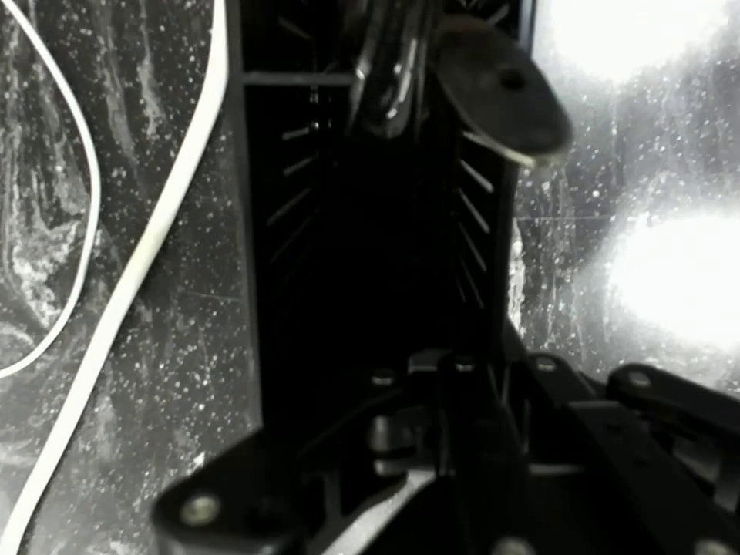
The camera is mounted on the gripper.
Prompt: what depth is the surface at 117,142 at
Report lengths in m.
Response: Around 0.255 metres.

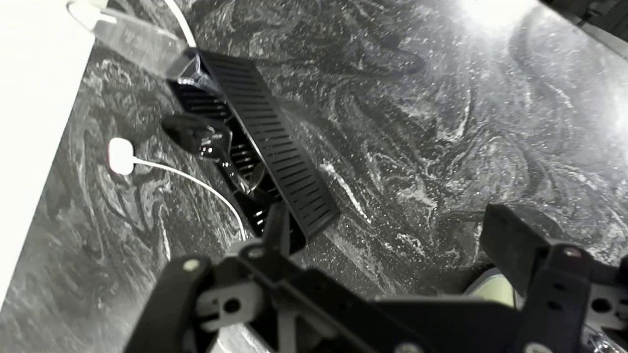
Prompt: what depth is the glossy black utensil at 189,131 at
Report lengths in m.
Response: Around 0.359 metres.

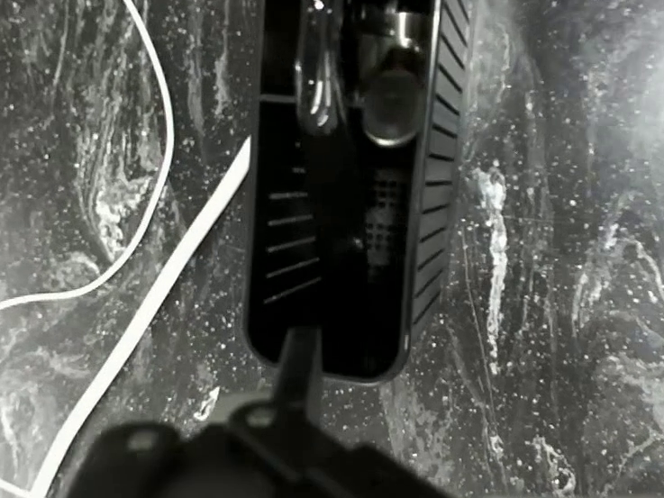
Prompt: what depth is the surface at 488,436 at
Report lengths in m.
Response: Around 0.333 metres.

